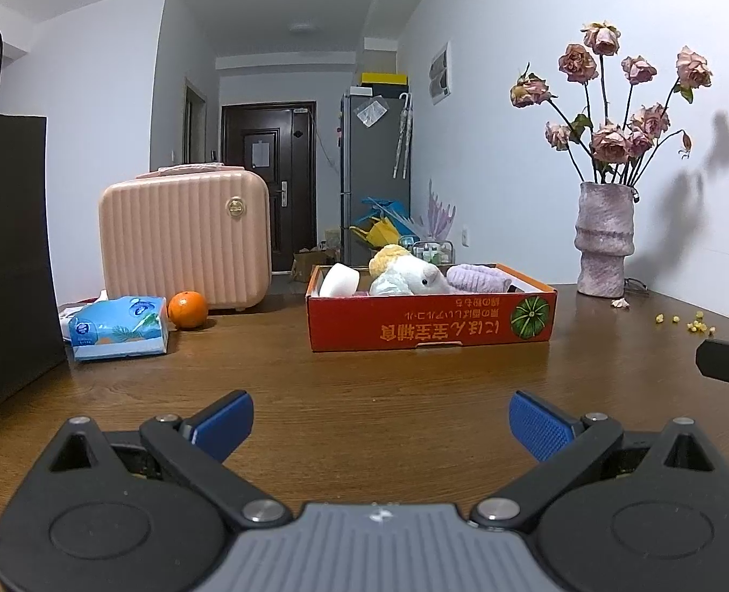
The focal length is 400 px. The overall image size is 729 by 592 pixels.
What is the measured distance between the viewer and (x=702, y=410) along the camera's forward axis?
0.967ft

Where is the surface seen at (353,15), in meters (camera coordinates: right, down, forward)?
(-0.138, -2.657, 3.142)

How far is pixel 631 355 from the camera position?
0.45 meters

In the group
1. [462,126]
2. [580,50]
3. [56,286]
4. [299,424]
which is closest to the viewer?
[299,424]

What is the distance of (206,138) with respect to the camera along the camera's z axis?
12.919ft

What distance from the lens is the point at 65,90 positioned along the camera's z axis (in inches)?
85.95

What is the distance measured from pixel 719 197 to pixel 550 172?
749 mm

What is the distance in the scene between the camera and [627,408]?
0.33m

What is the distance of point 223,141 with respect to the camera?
457.4 centimetres

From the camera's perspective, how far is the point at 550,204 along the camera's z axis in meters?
1.31

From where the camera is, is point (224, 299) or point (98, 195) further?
point (98, 195)

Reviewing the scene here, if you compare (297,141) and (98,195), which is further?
(297,141)

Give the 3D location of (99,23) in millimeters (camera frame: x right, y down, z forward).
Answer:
(-2124, -2134, 2095)

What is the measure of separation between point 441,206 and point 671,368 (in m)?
2.21

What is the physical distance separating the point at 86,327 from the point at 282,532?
0.51 meters

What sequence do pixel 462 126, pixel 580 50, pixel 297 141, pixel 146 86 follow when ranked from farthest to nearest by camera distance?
pixel 297 141 → pixel 146 86 → pixel 462 126 → pixel 580 50

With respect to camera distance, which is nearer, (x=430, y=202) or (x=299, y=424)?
(x=299, y=424)

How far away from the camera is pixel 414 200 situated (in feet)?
10.41

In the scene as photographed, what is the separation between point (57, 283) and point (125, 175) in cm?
105.8

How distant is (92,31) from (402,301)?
11.304 ft

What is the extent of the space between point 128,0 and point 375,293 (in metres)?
3.37

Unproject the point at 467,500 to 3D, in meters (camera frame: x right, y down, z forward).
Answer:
(0.067, 0.136, 0.236)

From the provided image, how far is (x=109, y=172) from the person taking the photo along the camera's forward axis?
7.990 ft
